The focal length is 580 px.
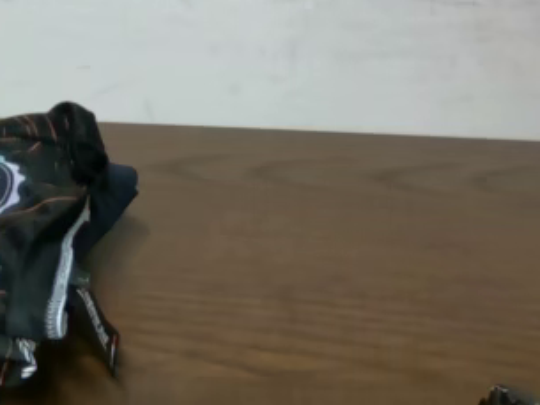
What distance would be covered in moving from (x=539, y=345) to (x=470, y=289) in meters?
0.058

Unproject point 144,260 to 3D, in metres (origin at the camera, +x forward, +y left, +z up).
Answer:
(0.395, 0.089, -0.041)

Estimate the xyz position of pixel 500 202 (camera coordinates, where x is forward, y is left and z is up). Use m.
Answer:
(0.525, -0.199, 0.000)

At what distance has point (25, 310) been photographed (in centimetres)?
22.1

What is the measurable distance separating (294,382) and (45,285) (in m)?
0.151

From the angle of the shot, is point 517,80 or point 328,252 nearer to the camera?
point 328,252

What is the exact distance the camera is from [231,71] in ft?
1.923

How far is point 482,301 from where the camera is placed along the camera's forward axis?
0.399 meters

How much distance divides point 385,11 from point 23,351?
0.473m

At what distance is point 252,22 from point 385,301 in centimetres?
31.3

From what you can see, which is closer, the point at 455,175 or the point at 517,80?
the point at 455,175

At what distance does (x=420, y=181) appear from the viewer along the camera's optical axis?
54.5 cm

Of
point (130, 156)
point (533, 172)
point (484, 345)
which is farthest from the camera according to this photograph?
point (533, 172)

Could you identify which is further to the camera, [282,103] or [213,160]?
[282,103]

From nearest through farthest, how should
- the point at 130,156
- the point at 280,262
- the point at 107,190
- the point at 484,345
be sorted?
the point at 107,190, the point at 484,345, the point at 280,262, the point at 130,156

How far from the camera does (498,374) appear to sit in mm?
342

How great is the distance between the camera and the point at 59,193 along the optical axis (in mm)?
288

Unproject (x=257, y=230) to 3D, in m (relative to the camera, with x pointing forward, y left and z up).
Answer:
(0.445, 0.011, -0.022)

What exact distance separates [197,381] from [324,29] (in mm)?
387

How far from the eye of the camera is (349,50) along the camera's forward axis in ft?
1.921

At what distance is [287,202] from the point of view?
19.23 inches

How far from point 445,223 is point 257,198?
15.3 cm

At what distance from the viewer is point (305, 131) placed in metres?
0.621
